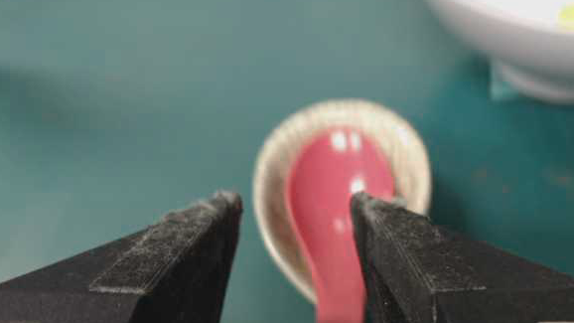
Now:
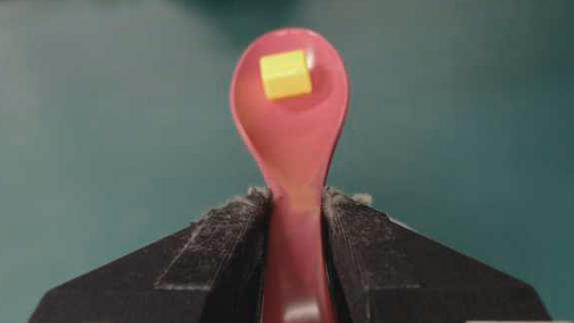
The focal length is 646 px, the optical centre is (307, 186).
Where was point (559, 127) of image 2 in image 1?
out of view
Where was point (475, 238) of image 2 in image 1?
out of view
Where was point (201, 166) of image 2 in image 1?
out of view
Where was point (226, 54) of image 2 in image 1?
out of view
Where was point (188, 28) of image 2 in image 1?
out of view
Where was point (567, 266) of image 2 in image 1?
out of view
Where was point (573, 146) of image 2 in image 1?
out of view
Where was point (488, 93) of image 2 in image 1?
out of view
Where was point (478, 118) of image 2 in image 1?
out of view
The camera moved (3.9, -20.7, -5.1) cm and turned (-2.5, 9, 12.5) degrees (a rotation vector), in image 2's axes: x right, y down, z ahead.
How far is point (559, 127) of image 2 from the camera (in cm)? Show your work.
Match in image 1: out of view, so can't triangulate
Depth by eye ~ 44.4 cm
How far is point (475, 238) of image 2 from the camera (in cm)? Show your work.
Match in image 1: out of view, so can't triangulate
Depth by eye ~ 40.4 cm
